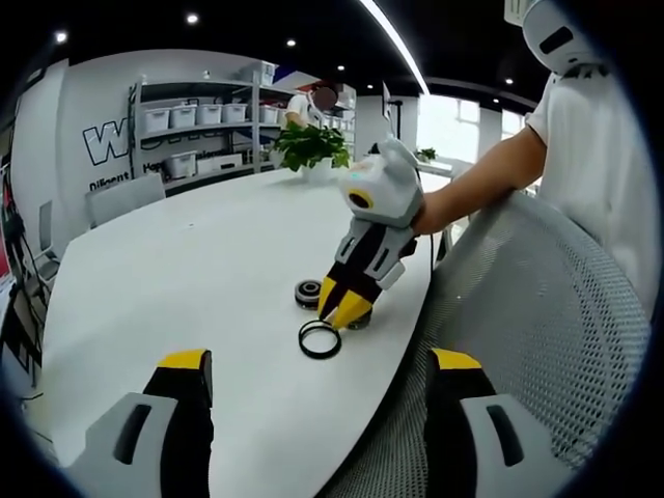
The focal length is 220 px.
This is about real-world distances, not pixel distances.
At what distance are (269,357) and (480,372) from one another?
19.6 cm

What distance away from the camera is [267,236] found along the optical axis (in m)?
0.47

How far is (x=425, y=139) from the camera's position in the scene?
4.52m

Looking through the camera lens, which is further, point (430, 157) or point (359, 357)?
point (430, 157)

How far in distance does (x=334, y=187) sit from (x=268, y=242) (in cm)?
56.9

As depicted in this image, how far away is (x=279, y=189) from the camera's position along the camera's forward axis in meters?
0.90

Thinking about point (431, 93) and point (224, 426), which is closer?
point (224, 426)

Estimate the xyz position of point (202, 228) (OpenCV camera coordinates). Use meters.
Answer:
(-0.335, -0.065, 0.519)

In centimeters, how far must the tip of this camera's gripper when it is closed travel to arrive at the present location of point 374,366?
11.0

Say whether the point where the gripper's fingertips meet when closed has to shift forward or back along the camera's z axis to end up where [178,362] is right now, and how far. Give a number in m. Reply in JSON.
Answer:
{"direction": "back", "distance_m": 0.038}

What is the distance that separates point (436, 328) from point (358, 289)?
0.14m

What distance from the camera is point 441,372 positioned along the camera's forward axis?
0.263 ft

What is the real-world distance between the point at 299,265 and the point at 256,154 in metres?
2.55

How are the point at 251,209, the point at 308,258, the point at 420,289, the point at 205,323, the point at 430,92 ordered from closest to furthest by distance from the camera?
the point at 205,323 < the point at 420,289 < the point at 308,258 < the point at 251,209 < the point at 430,92

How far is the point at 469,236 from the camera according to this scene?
0.32 meters

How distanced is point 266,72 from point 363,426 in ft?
10.87

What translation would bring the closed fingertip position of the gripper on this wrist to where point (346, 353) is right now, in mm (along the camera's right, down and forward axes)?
(15, 47, 100)

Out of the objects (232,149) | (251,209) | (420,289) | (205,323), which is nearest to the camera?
(205,323)

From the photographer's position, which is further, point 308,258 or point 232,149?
point 232,149

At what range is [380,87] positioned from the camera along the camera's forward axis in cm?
438.5

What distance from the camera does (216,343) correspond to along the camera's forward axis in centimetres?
21.5

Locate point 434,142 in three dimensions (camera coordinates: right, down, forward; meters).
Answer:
(2.592, -2.702, 4.444)

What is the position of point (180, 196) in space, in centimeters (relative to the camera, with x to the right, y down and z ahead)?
(-75.9, -29.0, 91.7)

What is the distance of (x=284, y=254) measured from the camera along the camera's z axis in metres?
0.40

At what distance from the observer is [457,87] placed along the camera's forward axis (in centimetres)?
346.5

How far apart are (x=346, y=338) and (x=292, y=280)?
134 mm

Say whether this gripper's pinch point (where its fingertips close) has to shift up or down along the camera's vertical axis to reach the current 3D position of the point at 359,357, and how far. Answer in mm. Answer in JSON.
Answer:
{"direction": "down", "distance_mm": 51}
